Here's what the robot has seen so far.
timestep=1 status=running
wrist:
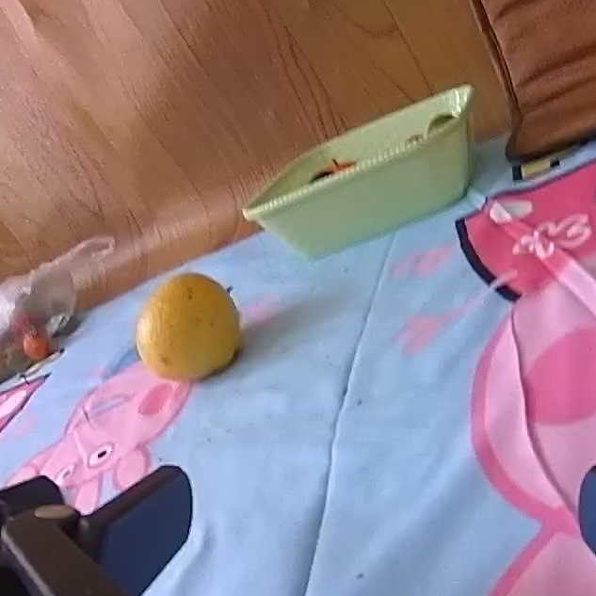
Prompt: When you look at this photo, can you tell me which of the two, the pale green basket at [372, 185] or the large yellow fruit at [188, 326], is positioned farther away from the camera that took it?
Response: pale green basket

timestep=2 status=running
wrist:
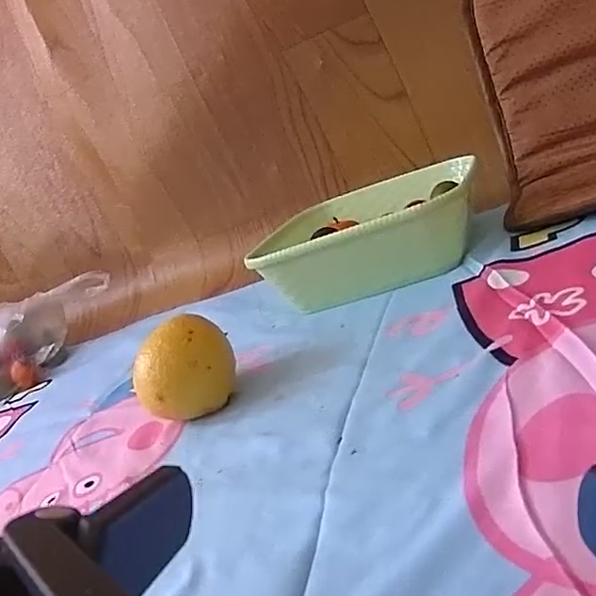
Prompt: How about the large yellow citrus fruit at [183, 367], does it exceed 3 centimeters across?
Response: yes

